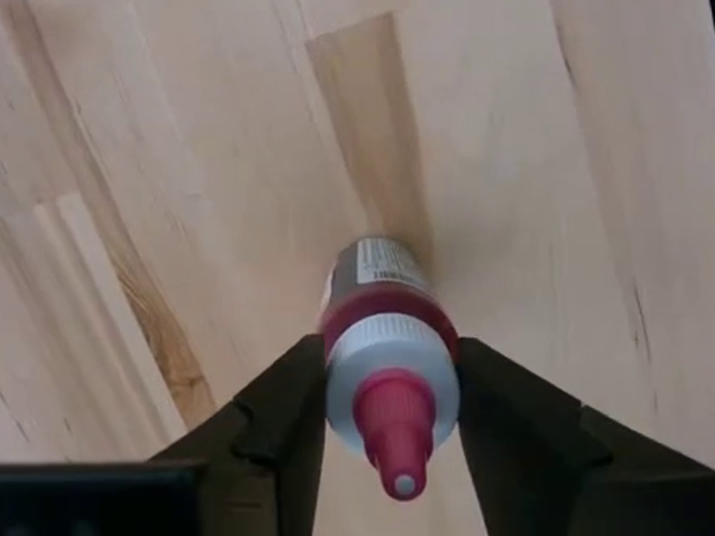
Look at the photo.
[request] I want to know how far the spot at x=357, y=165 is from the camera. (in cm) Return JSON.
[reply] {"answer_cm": 18.6}
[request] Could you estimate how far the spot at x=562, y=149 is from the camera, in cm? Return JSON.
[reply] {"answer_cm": 18.6}
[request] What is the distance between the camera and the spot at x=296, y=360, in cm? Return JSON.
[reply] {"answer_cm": 9.3}
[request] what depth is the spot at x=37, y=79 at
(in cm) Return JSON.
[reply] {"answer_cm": 17.9}
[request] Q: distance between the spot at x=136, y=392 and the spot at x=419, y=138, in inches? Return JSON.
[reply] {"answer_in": 5.7}
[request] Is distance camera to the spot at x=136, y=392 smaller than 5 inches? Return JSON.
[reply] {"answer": false}
